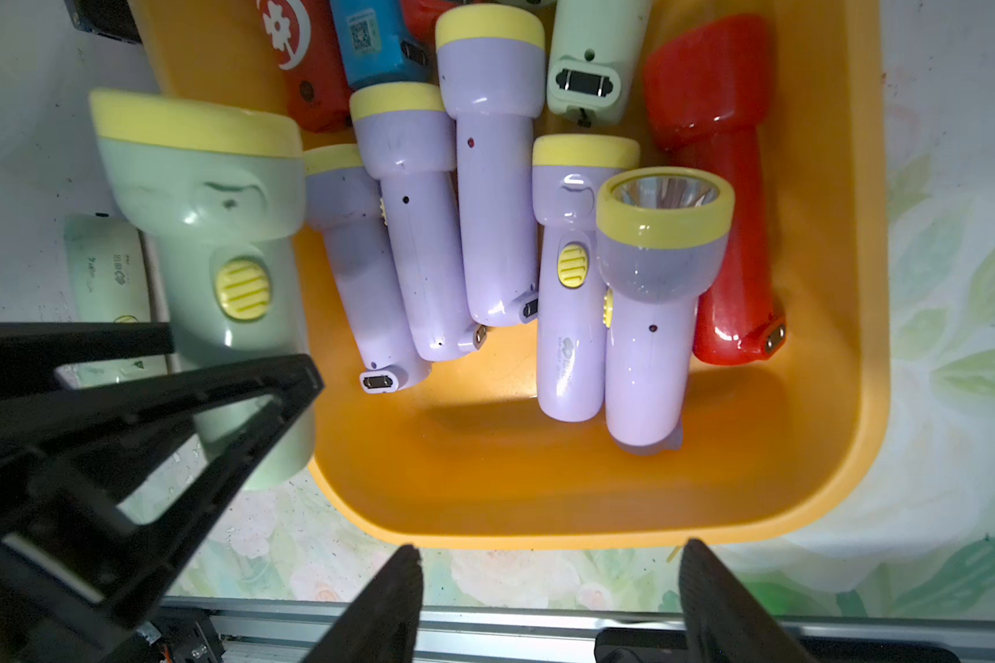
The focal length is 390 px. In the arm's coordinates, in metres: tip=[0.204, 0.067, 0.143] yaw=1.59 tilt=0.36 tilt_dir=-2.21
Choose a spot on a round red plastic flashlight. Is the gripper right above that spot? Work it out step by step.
Round red plastic flashlight: at (746, 232)
Going straight down, the gripper lands at: (601, 396)
Error right in the picture ≈ 0.054 m
Error up in the picture ≈ 0.073 m
Picture right, in the arm's axes = (cos(yaw), sin(yaw)) = (cos(1.59), sin(1.59)) = (-0.019, 1.000)
Picture up, in the arm's axes = (-sin(yaw), cos(yaw)) = (-1.000, -0.019)
Move = error right × picture right + error up × picture up = 0.054 × (-0.019, 1.000) + 0.073 × (-1.000, -0.019) = (-0.074, 0.053) m
Goal = tip + move = (0.204, 0.067) + (-0.074, 0.053) = (0.130, 0.120) m
Distance to move = √((-0.074)² + 0.053²) = 0.091 m
Lined up (within 0.02 m)? 0.091 ≥ 0.02, so no
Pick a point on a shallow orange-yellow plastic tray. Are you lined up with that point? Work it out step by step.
Shallow orange-yellow plastic tray: at (521, 470)
Going straight down, the gripper lands at: (601, 396)
Error right in the picture ≈ -0.042 m
Error up in the picture ≈ -0.044 m
Picture right, in the arm's axes = (cos(yaw), sin(yaw)) = (cos(1.59), sin(1.59)) = (-0.019, 1.000)
Picture up, in the arm's axes = (-sin(yaw), cos(yaw)) = (-1.000, -0.019)
Move = error right × picture right + error up × picture up = -0.042 × (-0.019, 1.000) + (-0.044) × (-1.000, -0.019) = (0.045, -0.041) m
Goal = tip + move = (0.204, 0.067) + (0.045, -0.041) = (0.249, 0.026) m
Distance to move = √(0.045² + (-0.041)²) = 0.061 m
Lined up (within 0.02 m)? 0.061 ≥ 0.02, so no
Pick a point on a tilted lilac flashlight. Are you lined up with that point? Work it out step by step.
Tilted lilac flashlight: at (659, 290)
Going straight down, the gripper lands at: (601, 396)
Error right in the picture ≈ 0.023 m
Error up in the picture ≈ 0.055 m
Picture right, in the arm's axes = (cos(yaw), sin(yaw)) = (cos(1.59), sin(1.59)) = (-0.019, 1.000)
Picture up, in the arm's axes = (-sin(yaw), cos(yaw)) = (-1.000, -0.019)
Move = error right × picture right + error up × picture up = 0.023 × (-0.019, 1.000) + 0.055 × (-1.000, -0.019) = (-0.055, 0.022) m
Goal = tip + move = (0.204, 0.067) + (-0.055, 0.022) = (0.149, 0.089) m
Distance to move = √((-0.055)² + 0.022²) = 0.059 m
Lined up (within 0.02 m)? 0.059 ≥ 0.02, so no
